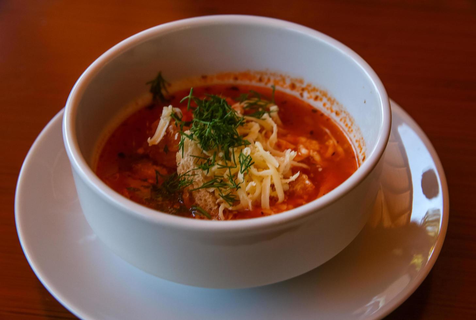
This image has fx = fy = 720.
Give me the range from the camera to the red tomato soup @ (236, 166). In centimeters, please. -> ~29.9 cm
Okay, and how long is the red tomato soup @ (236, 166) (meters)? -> ~0.111 m
